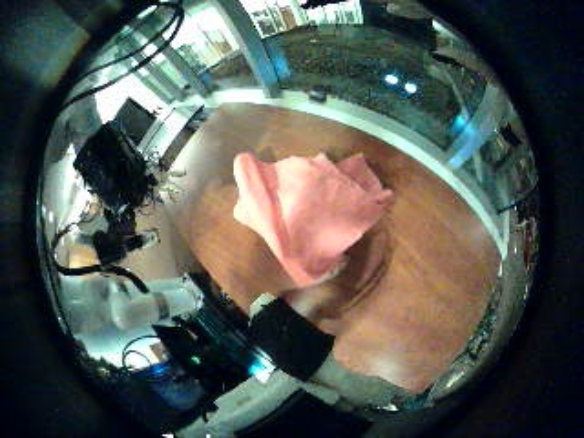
range to the spot at 232,283 (centimeters) = 34
which farther the spot at 166,227 or the spot at 221,203 = spot at 166,227
the spot at 261,223 distance to camera (centimeters) = 27
real distance the spot at 291,256 to the spot at 166,227 (centimeters) = 217
the spot at 260,101 range from camera (centimeters) = 94
the spot at 349,99 z distance from camera (centimeters) = 67
camera depth of the spot at 291,256 (centimeters) = 25
the spot at 261,223 distance from the spot at 221,203 (centimeters) = 21
